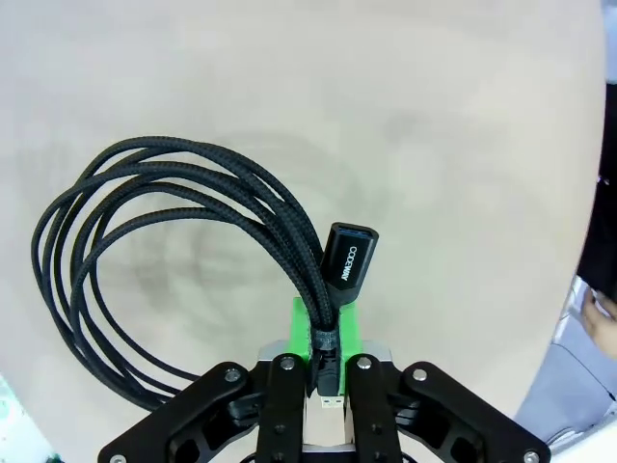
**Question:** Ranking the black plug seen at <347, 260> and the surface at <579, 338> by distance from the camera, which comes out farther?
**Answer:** The surface at <579, 338>, by depth.

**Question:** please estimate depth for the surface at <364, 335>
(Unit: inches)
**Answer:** 10.1 in from the camera.

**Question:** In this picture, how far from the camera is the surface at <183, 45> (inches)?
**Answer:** The depth is 6.6 in.

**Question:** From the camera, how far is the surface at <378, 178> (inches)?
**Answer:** The surface at <378, 178> sits about 8.3 in away.

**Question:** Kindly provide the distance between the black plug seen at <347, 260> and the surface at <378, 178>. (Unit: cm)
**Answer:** Roughly 10.2 cm.

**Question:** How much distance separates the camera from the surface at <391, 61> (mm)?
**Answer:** 183 mm, roughly.

